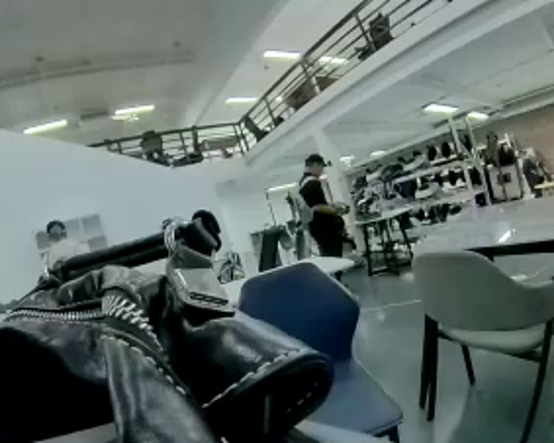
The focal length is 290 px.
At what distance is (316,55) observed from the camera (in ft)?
16.04

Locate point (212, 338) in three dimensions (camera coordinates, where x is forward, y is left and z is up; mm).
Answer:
(94, 21, -40)

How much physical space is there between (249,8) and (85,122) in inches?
148.68

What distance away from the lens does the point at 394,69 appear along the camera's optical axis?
3.67 meters

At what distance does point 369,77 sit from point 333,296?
12.726ft

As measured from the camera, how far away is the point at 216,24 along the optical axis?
4.81 m

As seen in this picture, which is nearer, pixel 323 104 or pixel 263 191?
pixel 323 104

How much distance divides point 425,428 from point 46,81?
6.85 meters

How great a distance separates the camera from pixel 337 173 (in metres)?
4.80

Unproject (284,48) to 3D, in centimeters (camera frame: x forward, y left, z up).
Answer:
(503.5, -21.6, 305.8)

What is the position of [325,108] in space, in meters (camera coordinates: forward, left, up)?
(4.701, -0.794, 1.778)

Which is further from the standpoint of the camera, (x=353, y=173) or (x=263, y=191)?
(x=263, y=191)

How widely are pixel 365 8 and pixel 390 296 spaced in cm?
400.8

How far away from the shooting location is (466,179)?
3.48m

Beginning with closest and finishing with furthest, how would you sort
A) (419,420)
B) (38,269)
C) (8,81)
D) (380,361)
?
(419,420) → (380,361) → (38,269) → (8,81)

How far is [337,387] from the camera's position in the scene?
86.9cm

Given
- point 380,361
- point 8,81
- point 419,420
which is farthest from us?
point 8,81

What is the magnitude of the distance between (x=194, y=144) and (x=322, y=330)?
17.293 feet

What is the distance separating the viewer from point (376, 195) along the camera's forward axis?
174.63 inches

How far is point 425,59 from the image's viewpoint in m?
3.33

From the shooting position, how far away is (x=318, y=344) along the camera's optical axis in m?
0.99

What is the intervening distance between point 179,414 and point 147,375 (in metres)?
0.02
